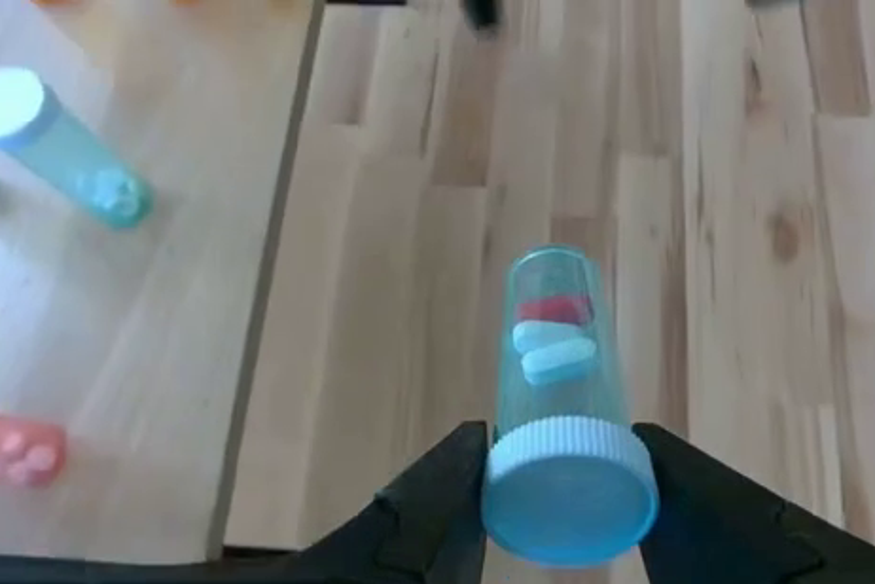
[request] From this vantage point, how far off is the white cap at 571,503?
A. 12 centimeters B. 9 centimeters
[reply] B
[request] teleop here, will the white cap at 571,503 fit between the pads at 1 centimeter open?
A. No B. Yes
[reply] A
